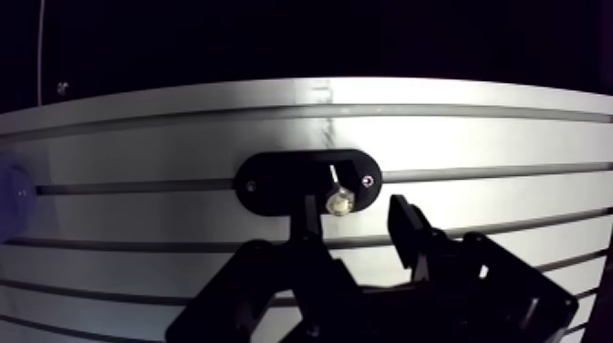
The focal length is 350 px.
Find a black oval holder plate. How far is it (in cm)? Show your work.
Position in the image: (279, 176)
Opposite edges: (233, 186), (381, 178)
Size in the image = √((381 - 233)² + (186 - 178)²) = 148 px
Physical size ≈ 10.5 cm
Depth = focal length × physical size / size in the image = 350 × 10.5 / 148 = 24.8 cm
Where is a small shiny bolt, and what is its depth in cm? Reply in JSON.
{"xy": [367, 180], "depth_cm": 24.6}
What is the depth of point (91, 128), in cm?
25.0
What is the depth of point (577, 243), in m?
0.27
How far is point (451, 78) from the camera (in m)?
0.24
